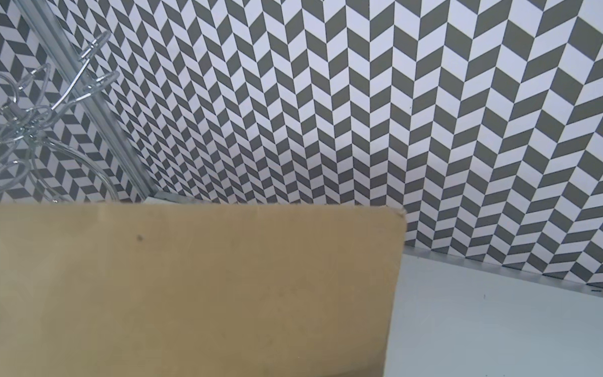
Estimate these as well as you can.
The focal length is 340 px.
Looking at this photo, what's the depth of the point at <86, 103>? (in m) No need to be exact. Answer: Approximately 0.63 metres.
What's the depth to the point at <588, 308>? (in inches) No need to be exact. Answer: Approximately 18 inches.
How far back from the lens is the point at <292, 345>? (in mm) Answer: Approximately 88 millimetres.
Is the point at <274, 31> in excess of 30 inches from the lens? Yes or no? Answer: No.
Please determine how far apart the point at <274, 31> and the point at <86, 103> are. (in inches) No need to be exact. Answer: Approximately 17 inches.
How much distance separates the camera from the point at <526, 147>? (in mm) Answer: Approximately 394 millimetres.
